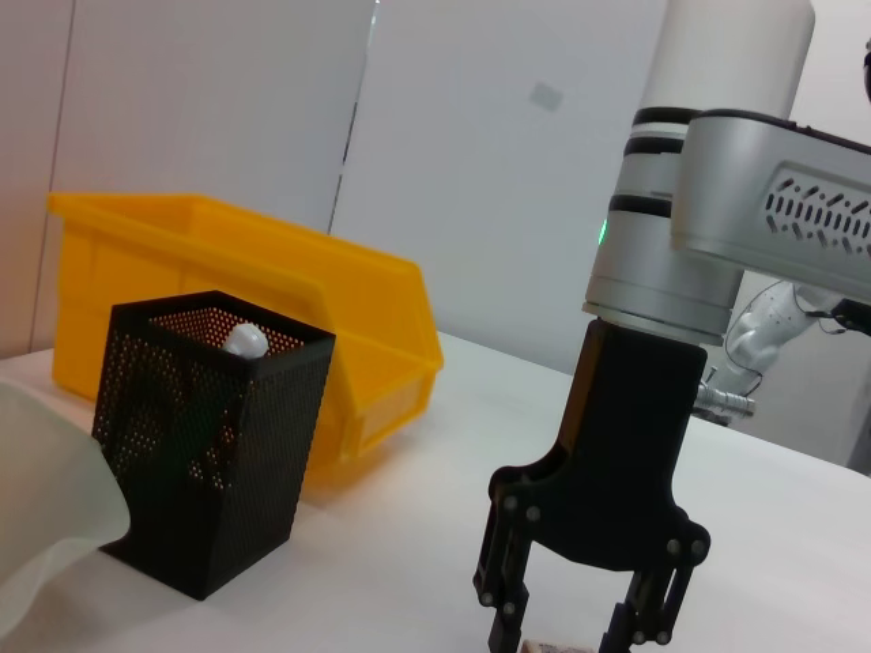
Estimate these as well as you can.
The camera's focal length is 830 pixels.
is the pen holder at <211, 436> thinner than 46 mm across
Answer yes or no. No.
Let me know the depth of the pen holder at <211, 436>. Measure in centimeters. 33.8 cm.
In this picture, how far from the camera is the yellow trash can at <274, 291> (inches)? 17.4 in.
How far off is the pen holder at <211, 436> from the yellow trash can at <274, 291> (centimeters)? 12.2 cm.
